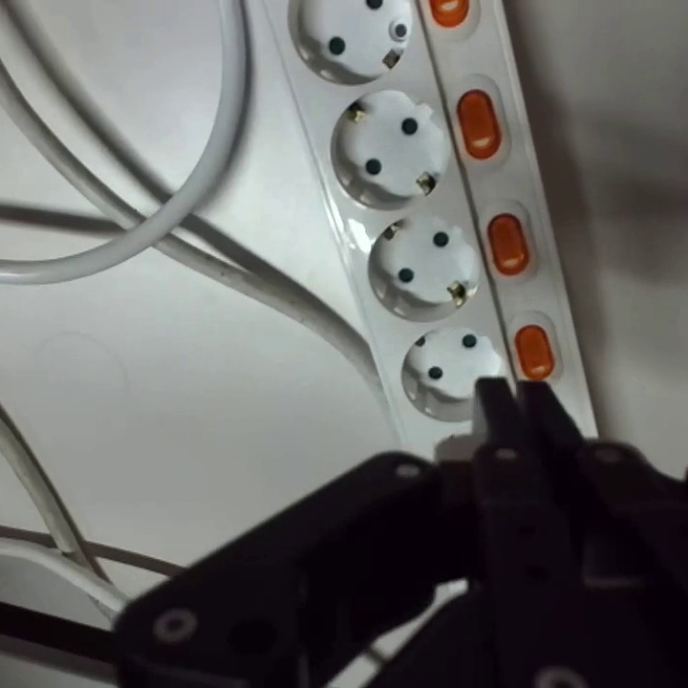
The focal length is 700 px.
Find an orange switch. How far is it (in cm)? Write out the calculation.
Position in the image: (477, 113)
Edge pixels: (470, 90), (488, 158)
Size in the image = sqrt((488 - 470)^2 + (158 - 90)^2) = 70 px
Physical size ≈ 2.2 cm
Depth = focal length * physical size / size in the image = 700 * 2.2 / 70 = 22.0 cm
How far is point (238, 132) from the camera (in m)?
0.27
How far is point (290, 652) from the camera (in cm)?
8.7
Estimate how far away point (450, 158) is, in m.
0.23
